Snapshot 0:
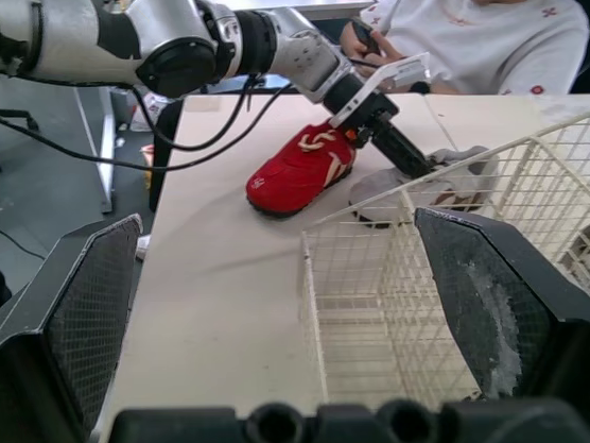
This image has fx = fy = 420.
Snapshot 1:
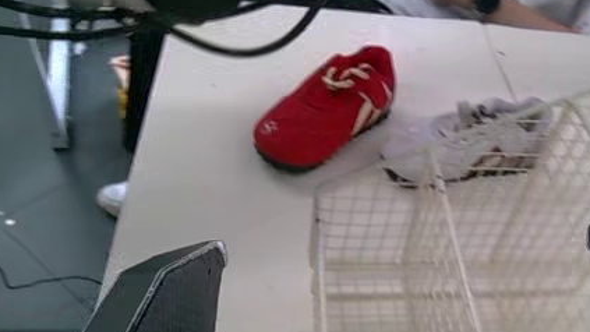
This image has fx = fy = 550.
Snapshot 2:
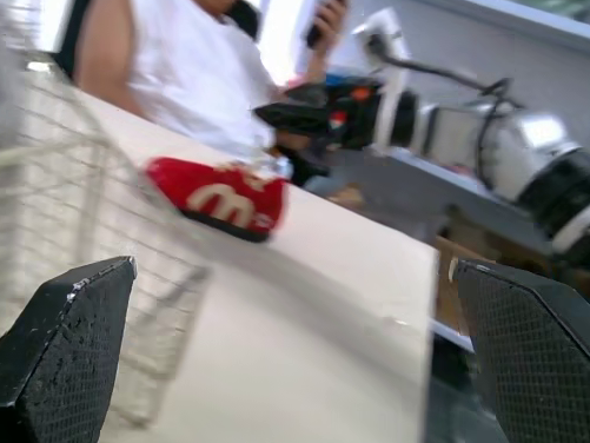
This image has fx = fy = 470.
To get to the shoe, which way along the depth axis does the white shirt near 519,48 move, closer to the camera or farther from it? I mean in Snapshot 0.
Closer.
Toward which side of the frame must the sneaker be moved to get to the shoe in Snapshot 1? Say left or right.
Right.
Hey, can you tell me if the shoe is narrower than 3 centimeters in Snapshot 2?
No.
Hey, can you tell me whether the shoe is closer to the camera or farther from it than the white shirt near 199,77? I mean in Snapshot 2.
Closer.
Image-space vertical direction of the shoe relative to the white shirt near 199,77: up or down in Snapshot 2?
Down.
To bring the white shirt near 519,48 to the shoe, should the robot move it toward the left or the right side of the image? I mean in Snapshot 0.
Left.
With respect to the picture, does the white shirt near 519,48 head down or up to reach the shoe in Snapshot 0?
Down.
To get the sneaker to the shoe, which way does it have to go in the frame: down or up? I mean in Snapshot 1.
Up.
